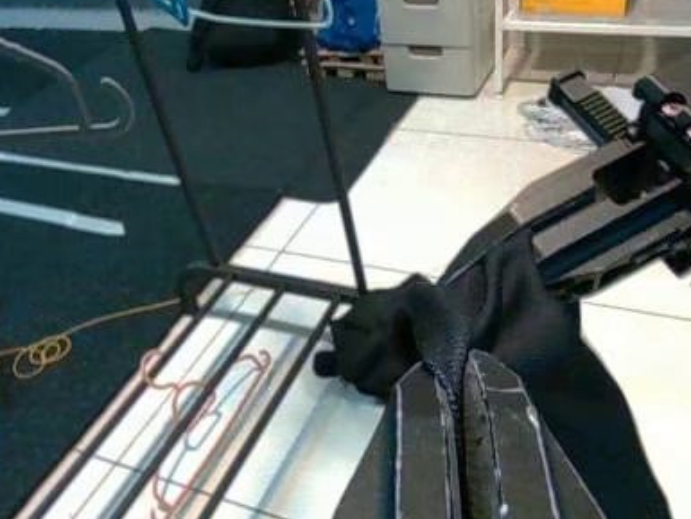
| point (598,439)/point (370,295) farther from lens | Point (370,295). |
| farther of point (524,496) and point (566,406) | Point (566,406). |
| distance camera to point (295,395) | 124.1 cm. |
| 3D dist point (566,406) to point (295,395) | 114.2 cm. |
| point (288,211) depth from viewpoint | 172.4 cm. |
